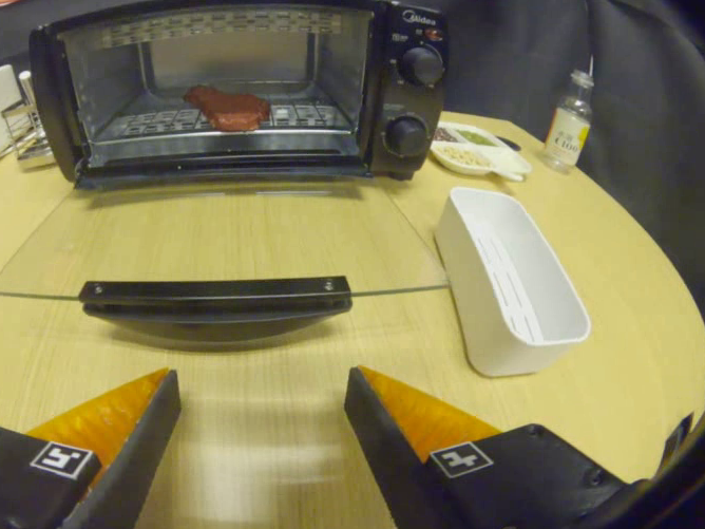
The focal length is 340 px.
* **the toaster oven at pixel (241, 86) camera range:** 38.6 cm.
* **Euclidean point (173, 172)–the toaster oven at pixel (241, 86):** 23.4 cm.
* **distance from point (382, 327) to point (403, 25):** 25.3 cm.
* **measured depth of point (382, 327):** 20.1 cm.
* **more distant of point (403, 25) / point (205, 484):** Point (403, 25).
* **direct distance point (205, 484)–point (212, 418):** 4.1 cm.
